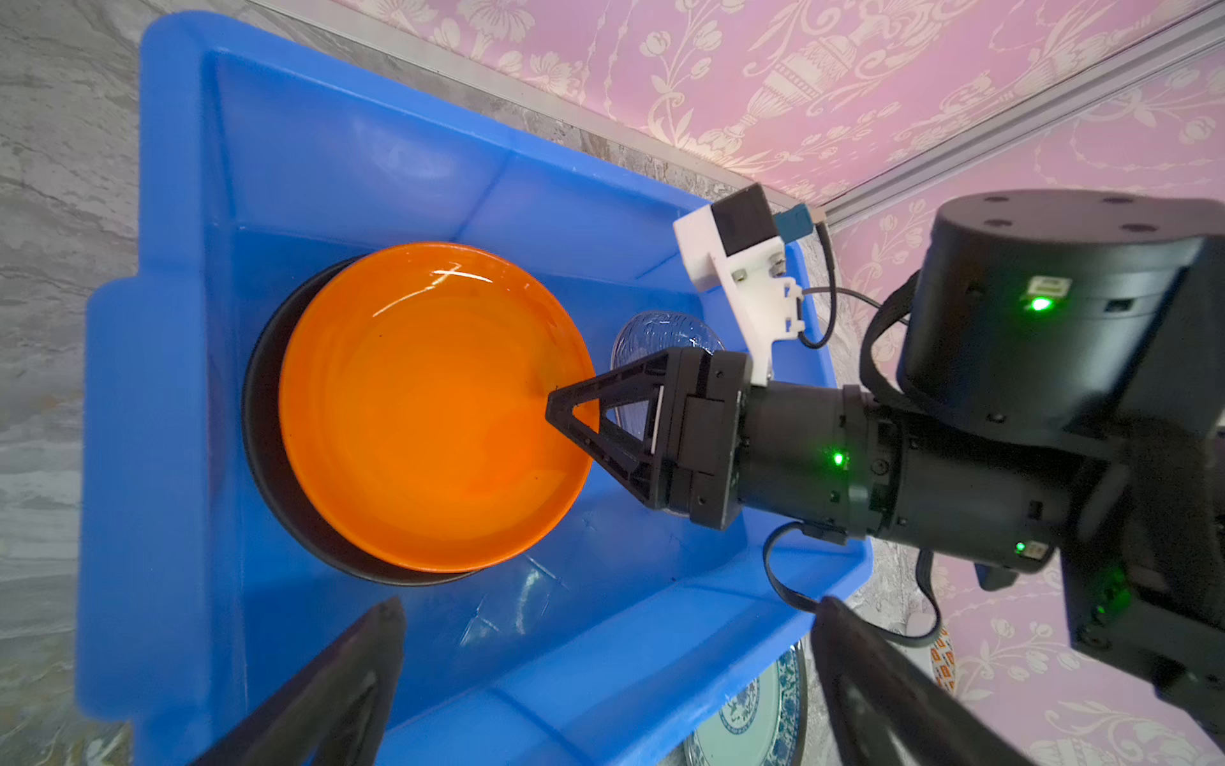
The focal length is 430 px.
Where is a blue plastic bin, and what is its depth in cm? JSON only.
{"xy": [173, 332], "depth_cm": 10.3}
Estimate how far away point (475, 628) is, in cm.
21.8
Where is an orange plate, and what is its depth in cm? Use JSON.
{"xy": [425, 410], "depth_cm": 20.7}
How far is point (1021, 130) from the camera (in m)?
0.532
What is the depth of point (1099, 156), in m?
0.497
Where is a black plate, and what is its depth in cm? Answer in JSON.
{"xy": [265, 457], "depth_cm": 15.9}
